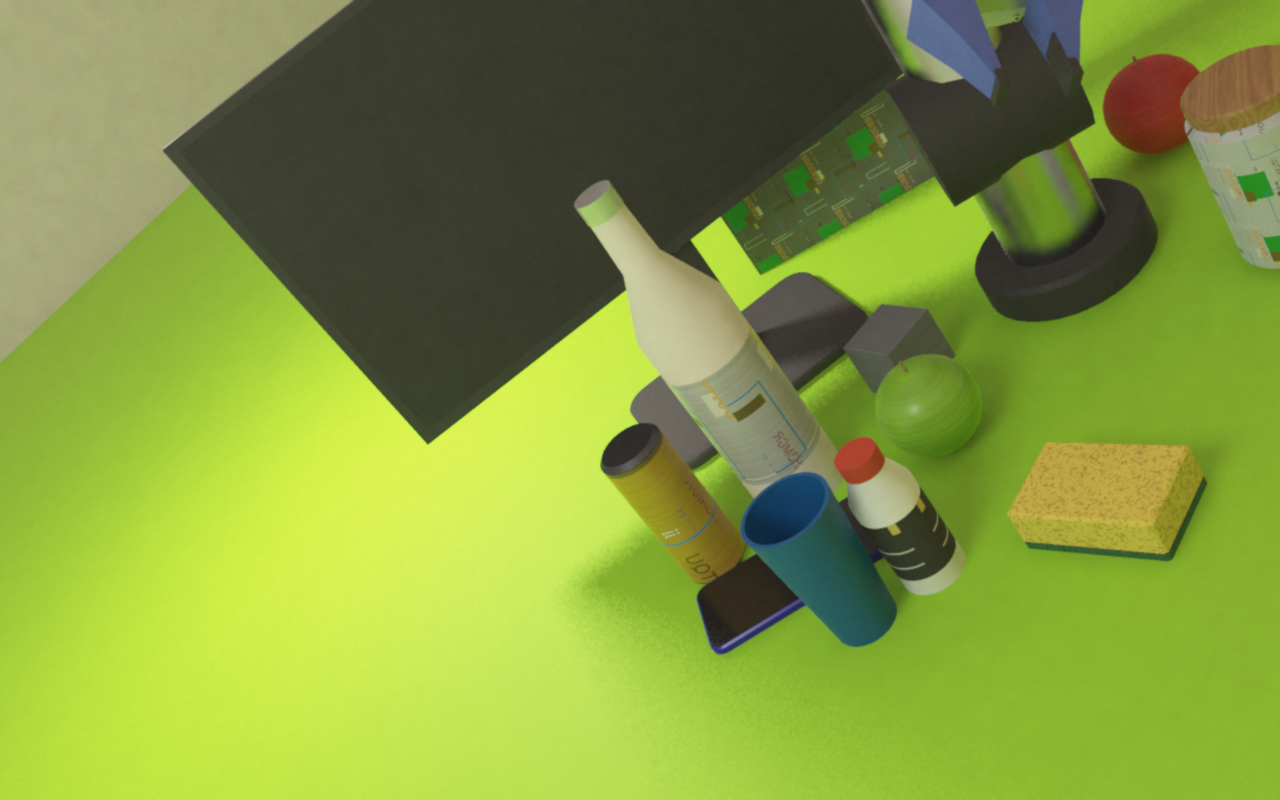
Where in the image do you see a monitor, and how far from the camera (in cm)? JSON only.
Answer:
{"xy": [487, 161], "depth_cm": 112.1}

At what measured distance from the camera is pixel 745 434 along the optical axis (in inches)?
40.07

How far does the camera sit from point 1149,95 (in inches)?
43.13

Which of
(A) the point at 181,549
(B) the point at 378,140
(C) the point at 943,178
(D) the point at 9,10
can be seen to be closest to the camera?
(C) the point at 943,178

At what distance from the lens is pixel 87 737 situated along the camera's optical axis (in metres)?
1.495

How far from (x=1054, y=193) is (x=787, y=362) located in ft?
0.956

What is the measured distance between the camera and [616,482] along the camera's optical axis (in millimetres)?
1011

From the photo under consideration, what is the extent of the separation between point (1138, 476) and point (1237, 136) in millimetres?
240

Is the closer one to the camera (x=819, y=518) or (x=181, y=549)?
(x=819, y=518)

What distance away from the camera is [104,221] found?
11.175 feet

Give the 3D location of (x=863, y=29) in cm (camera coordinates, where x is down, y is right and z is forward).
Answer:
(-31.8, 19.2, 117.4)

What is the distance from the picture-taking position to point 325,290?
3.676 feet

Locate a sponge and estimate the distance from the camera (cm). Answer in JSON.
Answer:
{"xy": [1109, 499], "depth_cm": 84.0}

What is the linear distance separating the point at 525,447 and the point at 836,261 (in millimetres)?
368

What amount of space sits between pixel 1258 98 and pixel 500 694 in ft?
2.334

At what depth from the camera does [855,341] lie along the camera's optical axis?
1.099m

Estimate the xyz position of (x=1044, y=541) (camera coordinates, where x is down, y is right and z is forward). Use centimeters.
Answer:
(9.1, 26.1, 88.1)

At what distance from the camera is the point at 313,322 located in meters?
2.114
